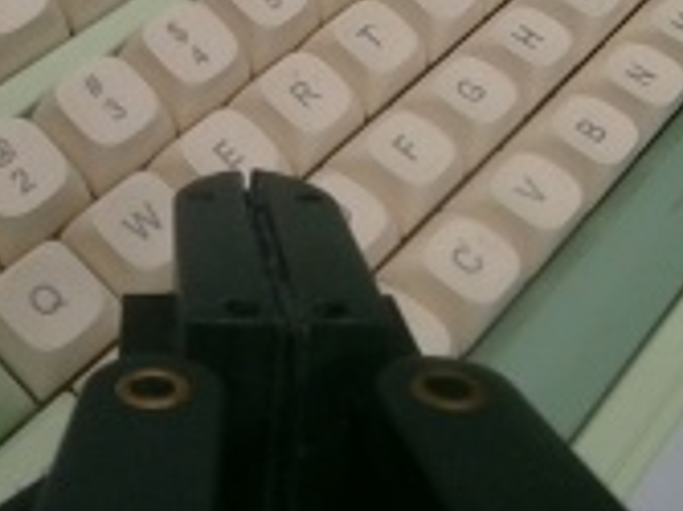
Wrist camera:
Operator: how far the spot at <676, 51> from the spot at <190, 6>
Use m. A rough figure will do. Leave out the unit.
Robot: 0.09
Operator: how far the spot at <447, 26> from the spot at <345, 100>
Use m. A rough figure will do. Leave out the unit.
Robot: 0.03
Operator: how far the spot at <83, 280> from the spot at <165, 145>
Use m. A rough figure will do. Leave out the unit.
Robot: 0.03
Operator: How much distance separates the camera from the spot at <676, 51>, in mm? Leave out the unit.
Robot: 181
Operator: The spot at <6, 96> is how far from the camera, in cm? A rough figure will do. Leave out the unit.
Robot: 14
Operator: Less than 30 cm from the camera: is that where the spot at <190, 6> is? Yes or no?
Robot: yes
